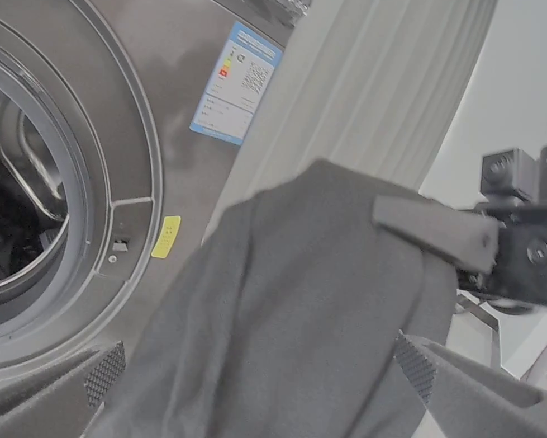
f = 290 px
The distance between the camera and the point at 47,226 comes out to 0.465 m.
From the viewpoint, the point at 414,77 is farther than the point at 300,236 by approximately 1.174 m.
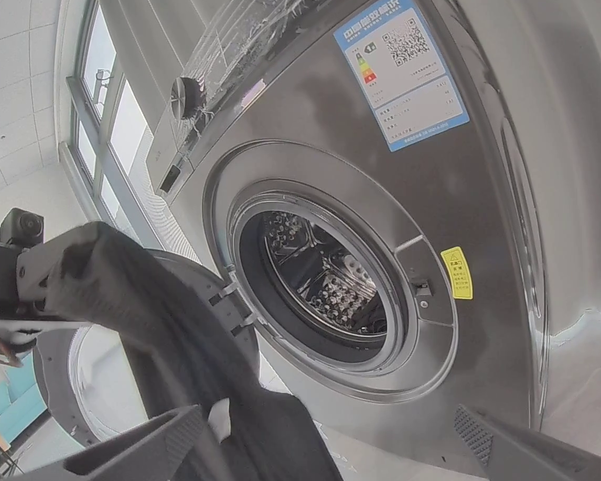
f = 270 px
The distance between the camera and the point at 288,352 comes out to 0.550 m.
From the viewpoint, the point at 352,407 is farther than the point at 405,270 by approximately 0.215 m.
